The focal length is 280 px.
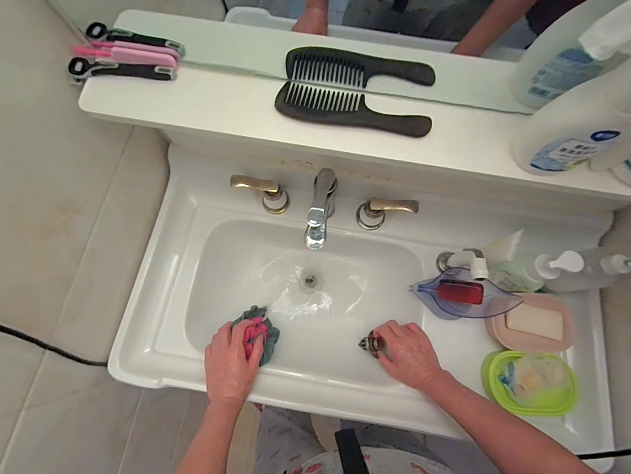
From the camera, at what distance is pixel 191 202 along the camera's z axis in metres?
0.618

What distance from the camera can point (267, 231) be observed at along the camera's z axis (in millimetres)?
700

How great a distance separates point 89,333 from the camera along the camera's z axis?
0.474 meters

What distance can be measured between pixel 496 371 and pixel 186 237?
0.684m

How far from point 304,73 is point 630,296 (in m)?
0.681

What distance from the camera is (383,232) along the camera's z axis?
624 mm

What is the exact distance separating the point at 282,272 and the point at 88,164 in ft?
1.437

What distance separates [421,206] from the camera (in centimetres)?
60.2

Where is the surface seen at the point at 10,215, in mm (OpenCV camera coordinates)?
(-358, -25, 327)

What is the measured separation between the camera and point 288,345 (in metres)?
0.653

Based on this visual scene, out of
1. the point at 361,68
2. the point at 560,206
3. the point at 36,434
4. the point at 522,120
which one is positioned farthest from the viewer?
the point at 560,206

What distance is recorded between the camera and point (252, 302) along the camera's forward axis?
673 millimetres

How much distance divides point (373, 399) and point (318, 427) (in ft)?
1.059

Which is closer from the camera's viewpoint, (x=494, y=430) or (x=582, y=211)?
(x=494, y=430)

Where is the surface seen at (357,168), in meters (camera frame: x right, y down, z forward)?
(0.084, -0.137, 0.554)

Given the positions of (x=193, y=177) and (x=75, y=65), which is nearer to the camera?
(x=75, y=65)

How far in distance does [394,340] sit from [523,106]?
0.434 metres

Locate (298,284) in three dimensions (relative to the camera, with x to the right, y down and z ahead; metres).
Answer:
(-0.044, 0.121, 0.714)

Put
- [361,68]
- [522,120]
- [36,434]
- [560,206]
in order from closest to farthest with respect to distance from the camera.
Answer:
[522,120], [361,68], [36,434], [560,206]

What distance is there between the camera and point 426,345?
552mm

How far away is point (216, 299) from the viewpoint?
0.628 m

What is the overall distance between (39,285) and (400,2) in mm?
897

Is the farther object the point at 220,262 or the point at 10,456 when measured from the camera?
the point at 220,262
